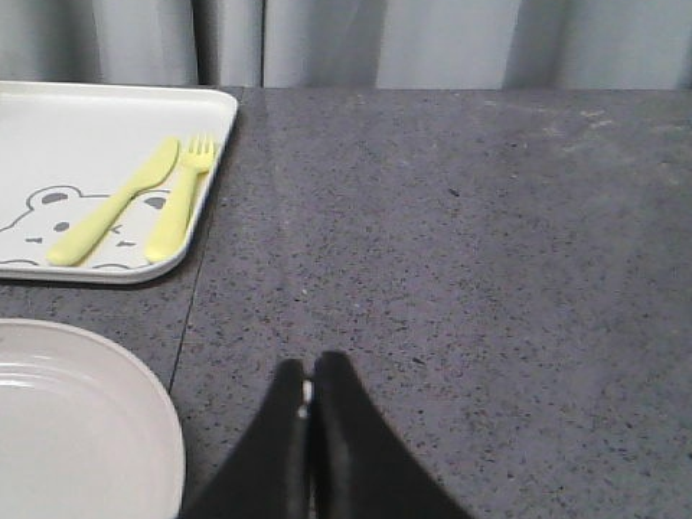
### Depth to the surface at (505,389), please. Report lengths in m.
Looks like 0.359 meters.

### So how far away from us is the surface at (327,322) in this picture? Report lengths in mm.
The depth is 393 millimeters.

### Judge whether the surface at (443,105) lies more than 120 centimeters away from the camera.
no

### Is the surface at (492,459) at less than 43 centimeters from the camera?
yes

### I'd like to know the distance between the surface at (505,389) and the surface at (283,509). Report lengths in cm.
About 30.0 centimeters.

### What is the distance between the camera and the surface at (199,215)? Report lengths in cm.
45.0 centimeters, roughly.

